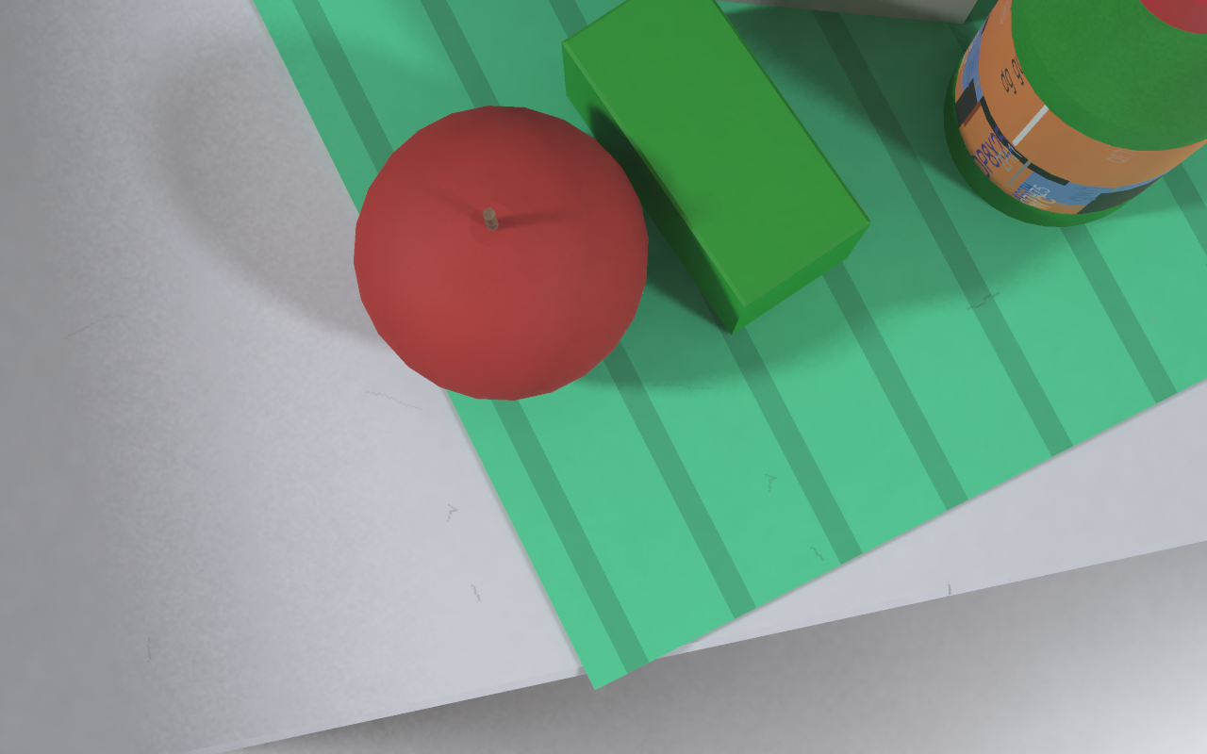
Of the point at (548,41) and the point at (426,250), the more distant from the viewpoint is the point at (548,41).
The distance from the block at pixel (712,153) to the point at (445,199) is 6 centimetres.
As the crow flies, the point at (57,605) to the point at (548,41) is 18 centimetres.
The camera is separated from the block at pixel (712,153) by 38 centimetres.
